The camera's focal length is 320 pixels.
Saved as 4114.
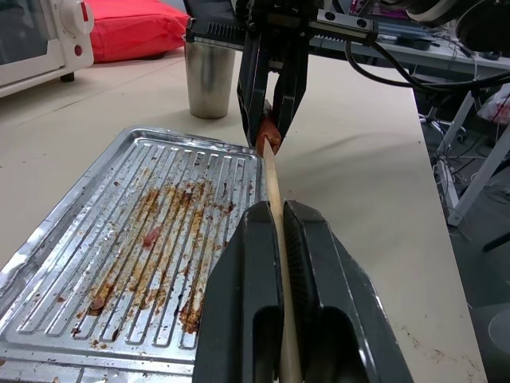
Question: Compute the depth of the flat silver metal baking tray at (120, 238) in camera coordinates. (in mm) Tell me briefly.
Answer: Roughly 195 mm.

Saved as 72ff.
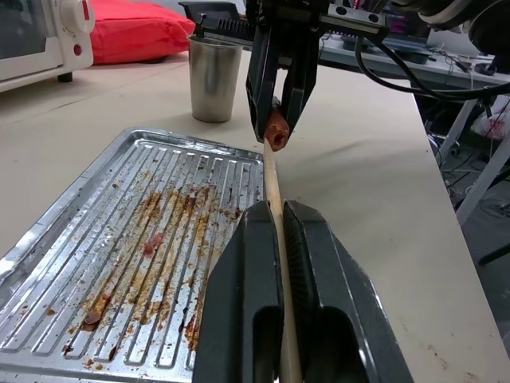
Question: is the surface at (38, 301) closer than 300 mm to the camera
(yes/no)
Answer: yes

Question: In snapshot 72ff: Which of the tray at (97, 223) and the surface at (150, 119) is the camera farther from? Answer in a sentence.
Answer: The surface at (150, 119) lies farther out.

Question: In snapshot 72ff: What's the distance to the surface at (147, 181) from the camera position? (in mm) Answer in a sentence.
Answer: Its depth is about 234 mm.

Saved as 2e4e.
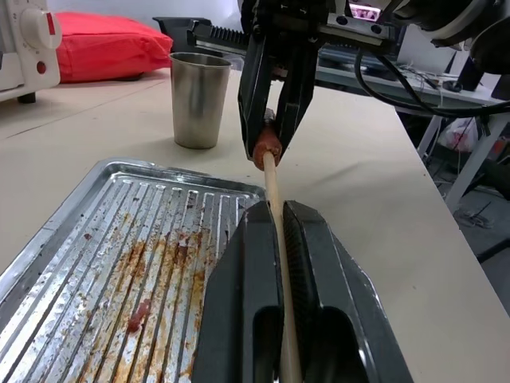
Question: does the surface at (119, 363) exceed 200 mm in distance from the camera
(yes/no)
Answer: no

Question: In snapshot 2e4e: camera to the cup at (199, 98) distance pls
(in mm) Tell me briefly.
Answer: Looks like 297 mm.

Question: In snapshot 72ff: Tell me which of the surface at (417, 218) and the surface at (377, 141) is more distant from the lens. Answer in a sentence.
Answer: That's the surface at (377, 141).

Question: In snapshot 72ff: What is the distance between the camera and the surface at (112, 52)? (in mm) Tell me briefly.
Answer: About 493 mm.

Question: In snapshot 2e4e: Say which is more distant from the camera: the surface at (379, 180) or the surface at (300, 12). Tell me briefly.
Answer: the surface at (379, 180)

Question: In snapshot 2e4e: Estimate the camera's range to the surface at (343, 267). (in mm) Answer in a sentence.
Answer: It's 67 mm away.

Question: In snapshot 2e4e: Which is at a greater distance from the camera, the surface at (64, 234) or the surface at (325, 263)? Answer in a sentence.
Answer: The surface at (64, 234) is the farther one.

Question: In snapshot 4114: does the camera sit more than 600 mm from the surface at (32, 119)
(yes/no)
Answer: no

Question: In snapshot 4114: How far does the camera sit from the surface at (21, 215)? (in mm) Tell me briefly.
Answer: About 206 mm.

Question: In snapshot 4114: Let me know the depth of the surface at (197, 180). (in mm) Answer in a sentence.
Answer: That's 256 mm.

